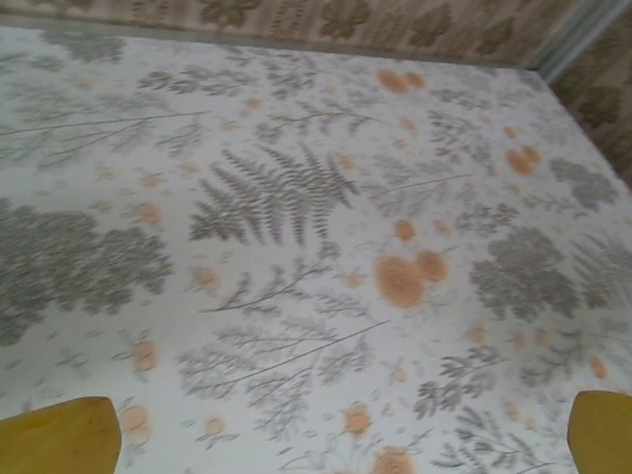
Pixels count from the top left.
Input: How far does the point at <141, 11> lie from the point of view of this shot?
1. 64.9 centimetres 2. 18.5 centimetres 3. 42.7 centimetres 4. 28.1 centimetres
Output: 3.
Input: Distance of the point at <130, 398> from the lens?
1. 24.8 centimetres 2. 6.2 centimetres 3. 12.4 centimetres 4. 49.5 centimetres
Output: 1.
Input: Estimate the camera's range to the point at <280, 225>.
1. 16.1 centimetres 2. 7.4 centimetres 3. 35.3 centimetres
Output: 3.
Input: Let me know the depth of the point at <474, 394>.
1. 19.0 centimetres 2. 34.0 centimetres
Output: 2.
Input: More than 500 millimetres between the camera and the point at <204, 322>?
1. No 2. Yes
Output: 1.
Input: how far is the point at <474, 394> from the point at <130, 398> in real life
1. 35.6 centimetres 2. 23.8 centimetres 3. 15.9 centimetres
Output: 2.
